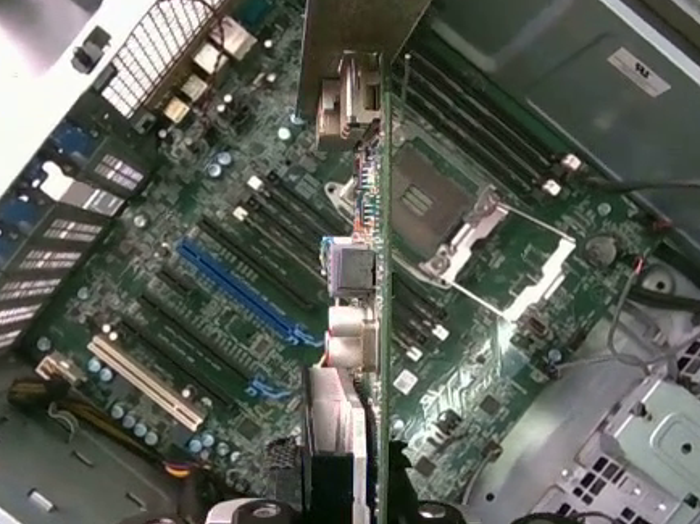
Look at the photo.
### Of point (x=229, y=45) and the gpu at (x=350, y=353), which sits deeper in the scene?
point (x=229, y=45)

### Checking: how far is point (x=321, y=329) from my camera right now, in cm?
~40.7 centimetres

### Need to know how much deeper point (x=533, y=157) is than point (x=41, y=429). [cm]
~8.7 centimetres

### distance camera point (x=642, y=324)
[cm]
~44.9 centimetres

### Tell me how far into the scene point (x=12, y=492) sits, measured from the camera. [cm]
~26.6 centimetres

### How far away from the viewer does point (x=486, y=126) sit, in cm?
~41.7 centimetres

